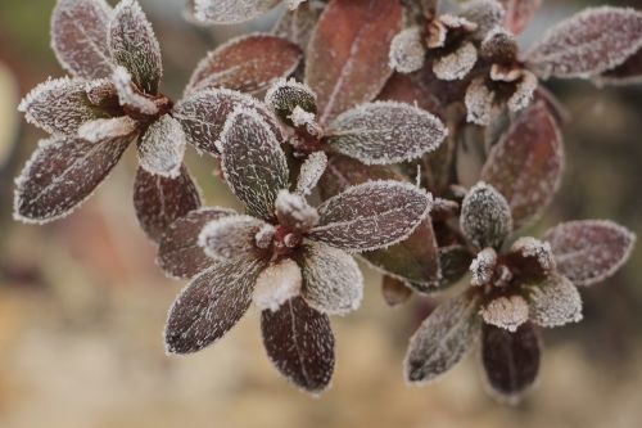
Q: How long would the leaf at x=527, y=163 be if I held it up to a ruler (centimeters)? Format: JSON
A: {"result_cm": 2.3}
Q: For my lab report, what is the width of the leaf at x=527, y=163 (centimeters)? Format: JSON
A: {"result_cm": 1.4}
Q: How much distance separates the camera from the leaf at x=527, y=163 (centimeters)? Format: JSON
A: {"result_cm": 23.7}
